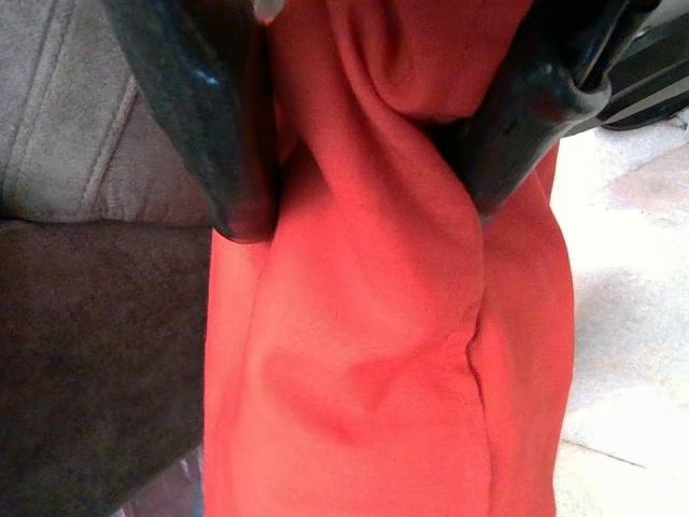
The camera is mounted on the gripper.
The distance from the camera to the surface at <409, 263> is 7 centimetres.
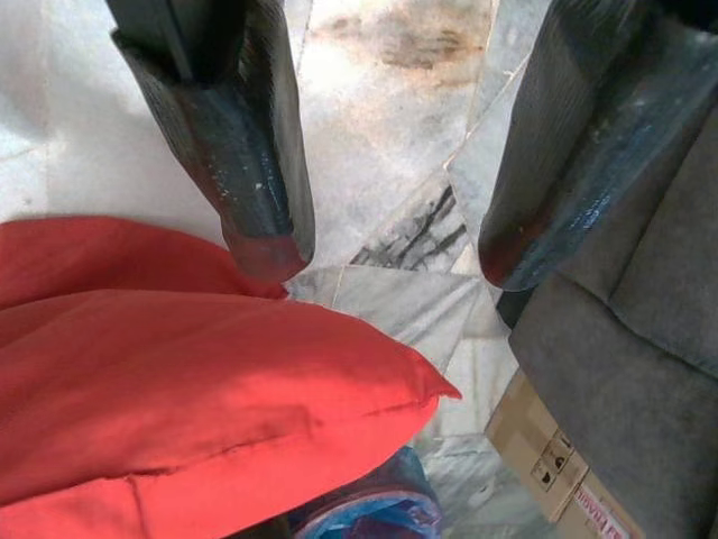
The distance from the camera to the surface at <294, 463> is 24 centimetres.
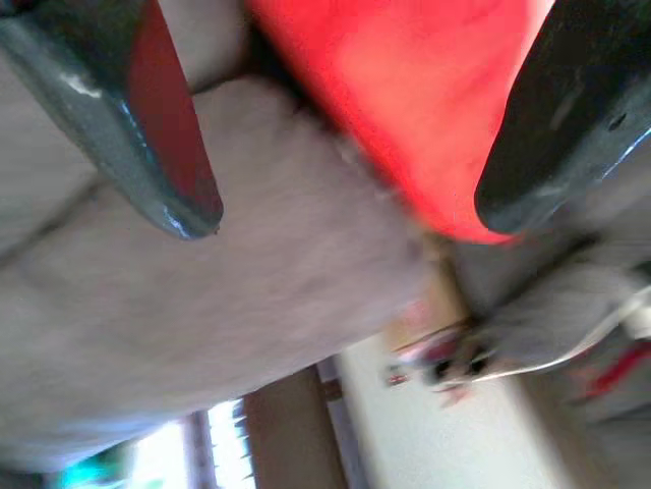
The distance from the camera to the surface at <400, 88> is 21 centimetres.
